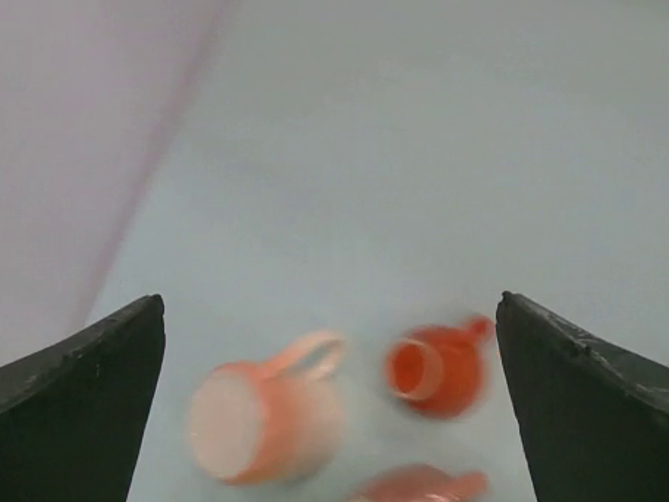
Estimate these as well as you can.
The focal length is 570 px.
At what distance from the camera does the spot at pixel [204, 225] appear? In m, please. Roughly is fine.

0.58 metres.

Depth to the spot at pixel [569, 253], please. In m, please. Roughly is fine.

0.37 metres.

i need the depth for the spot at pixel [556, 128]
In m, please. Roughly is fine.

0.40 metres.

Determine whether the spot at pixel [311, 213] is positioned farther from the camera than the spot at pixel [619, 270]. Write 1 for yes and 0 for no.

1

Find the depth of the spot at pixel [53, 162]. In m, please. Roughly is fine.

0.56 metres.

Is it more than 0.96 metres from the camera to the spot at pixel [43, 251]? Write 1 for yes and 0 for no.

0

